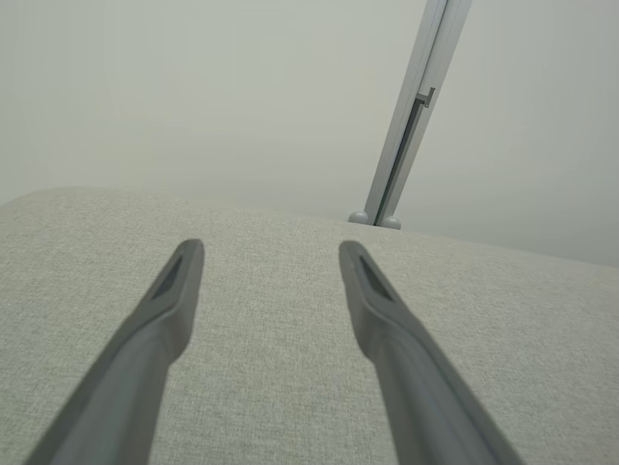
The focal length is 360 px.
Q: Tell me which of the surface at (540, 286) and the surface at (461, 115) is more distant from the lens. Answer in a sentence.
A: Of the surface at (540, 286) and the surface at (461, 115), the one with the larger depth is the surface at (461, 115).
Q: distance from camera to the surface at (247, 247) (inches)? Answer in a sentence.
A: In camera coordinates, the surface at (247, 247) has a depth of 14.5 inches.
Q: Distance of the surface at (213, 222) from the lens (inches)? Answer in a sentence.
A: Relative to the camera, the surface at (213, 222) sits at a depth of 16.1 inches.
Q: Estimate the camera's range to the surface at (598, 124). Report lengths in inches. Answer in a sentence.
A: The surface at (598, 124) is at a depth of 27.5 inches.
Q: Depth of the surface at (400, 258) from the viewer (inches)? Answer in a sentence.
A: The camera depth at the surface at (400, 258) is 15.8 inches.
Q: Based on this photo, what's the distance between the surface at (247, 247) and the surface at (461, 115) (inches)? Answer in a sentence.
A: A string stretched from the surface at (247, 247) to the surface at (461, 115) would measure 21.2 inches.
